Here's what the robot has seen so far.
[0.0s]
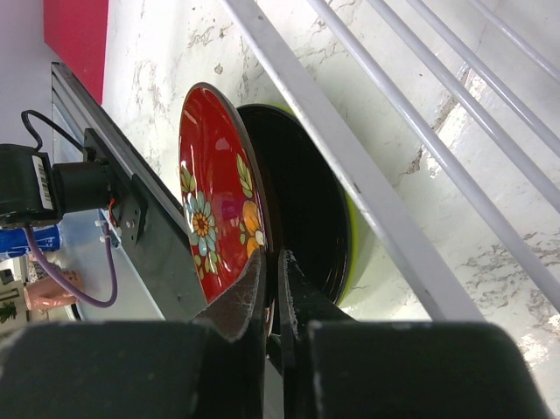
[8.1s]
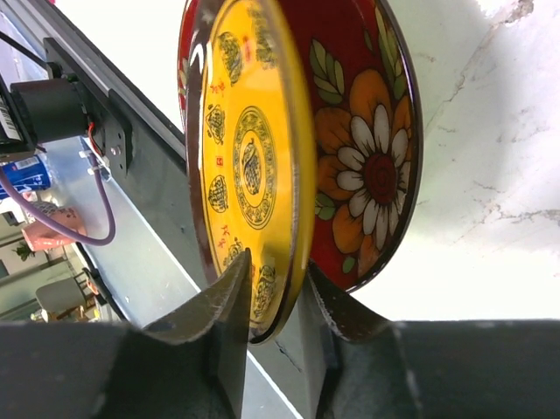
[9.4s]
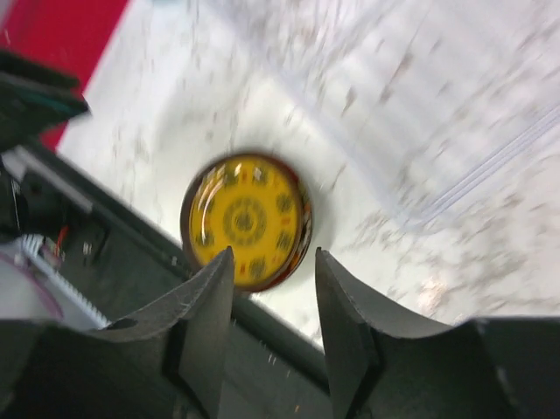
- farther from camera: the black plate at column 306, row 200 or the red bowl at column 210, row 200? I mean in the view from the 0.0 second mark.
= red bowl
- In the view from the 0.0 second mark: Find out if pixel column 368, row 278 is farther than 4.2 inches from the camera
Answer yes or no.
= Yes
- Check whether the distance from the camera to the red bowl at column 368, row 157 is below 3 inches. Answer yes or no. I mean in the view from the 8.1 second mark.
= No
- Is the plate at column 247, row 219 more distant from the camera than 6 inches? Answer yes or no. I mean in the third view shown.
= Yes
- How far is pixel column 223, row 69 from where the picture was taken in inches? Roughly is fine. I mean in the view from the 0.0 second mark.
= 10
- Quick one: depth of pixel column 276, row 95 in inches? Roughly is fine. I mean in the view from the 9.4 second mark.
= 16
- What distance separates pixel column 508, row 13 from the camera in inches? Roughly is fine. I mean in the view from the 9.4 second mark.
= 13
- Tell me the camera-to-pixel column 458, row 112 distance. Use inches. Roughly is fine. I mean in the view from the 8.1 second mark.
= 5
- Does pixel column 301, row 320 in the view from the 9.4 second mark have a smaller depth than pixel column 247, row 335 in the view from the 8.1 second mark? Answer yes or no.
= No
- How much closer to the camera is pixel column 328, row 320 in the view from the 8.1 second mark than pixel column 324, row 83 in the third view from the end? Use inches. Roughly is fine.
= 5
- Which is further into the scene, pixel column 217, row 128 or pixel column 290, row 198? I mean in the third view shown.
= pixel column 217, row 128
